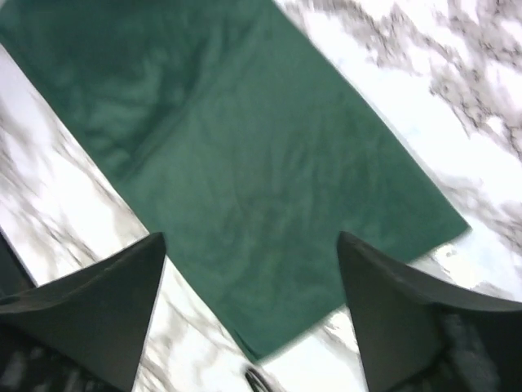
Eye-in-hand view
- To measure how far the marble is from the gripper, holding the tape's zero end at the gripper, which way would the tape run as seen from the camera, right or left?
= right
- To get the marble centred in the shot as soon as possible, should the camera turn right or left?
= right
